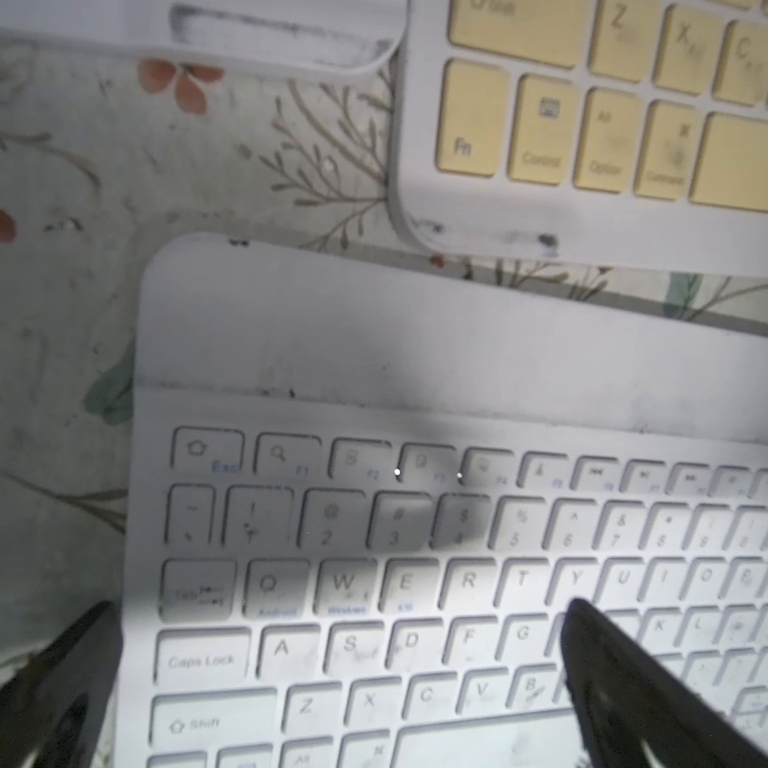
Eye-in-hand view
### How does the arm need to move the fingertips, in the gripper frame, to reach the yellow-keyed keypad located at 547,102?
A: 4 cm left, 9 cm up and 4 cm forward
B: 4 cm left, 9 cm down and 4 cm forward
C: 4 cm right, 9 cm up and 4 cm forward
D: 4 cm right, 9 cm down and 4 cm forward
C

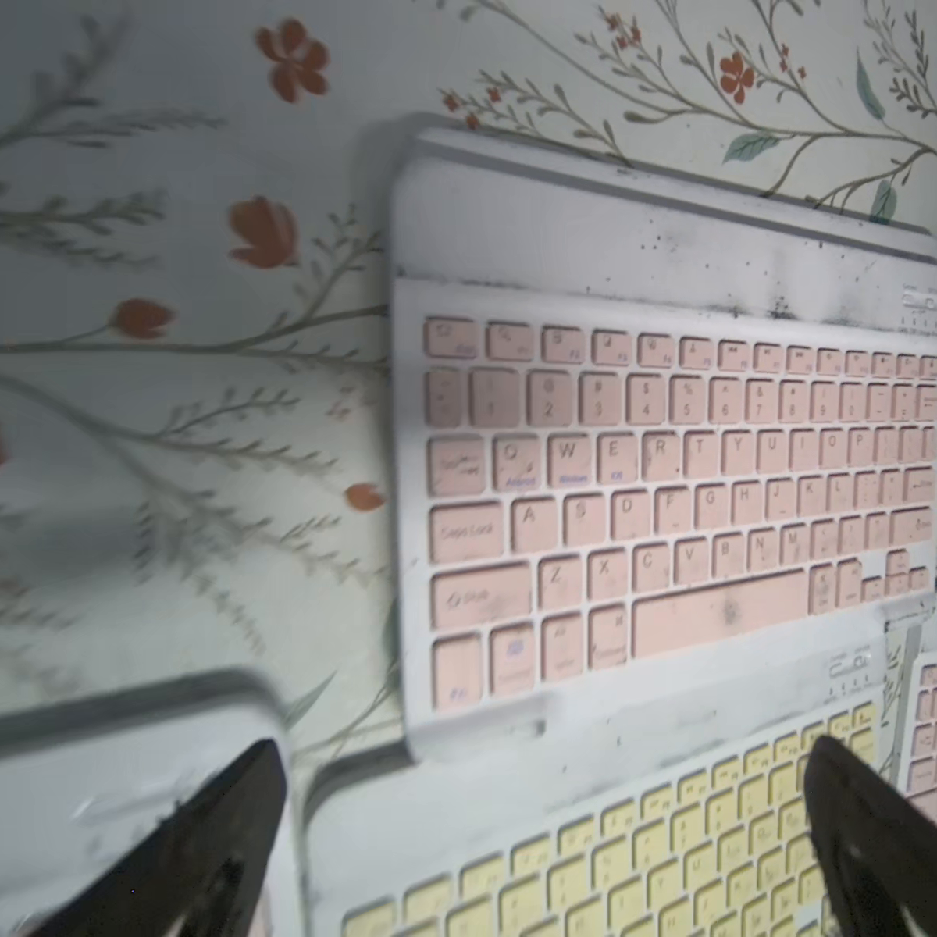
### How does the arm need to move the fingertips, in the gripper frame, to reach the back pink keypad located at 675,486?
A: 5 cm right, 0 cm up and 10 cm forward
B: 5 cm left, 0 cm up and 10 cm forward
A

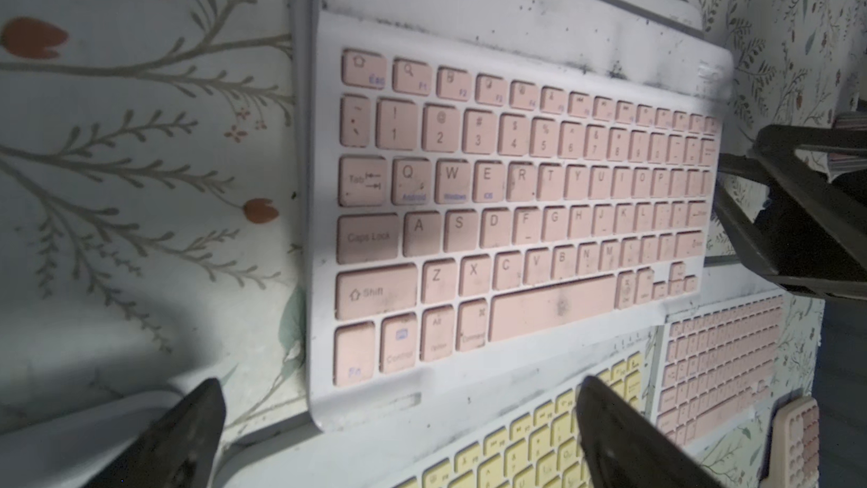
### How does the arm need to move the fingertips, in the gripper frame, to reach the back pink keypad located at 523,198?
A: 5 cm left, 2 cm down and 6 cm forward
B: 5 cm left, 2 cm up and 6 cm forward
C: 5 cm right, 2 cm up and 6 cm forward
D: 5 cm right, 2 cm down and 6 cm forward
C

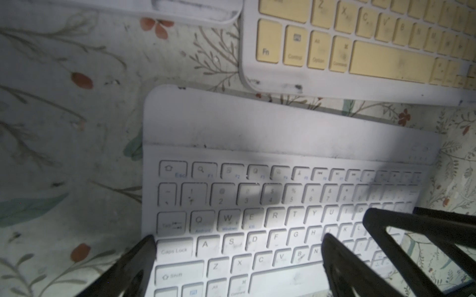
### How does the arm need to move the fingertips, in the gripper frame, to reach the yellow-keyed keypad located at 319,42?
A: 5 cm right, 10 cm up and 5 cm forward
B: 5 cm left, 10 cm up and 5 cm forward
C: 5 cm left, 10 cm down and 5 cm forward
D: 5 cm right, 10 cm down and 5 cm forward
A

